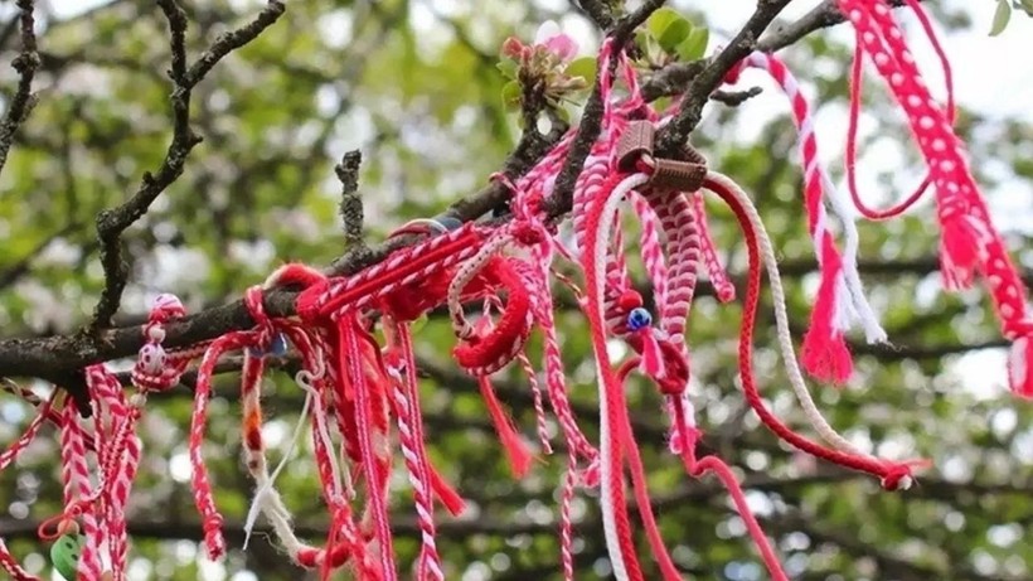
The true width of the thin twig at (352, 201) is 0.3 in.
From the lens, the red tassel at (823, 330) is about 28.1 in away.
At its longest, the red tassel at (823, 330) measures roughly 1.9 in.
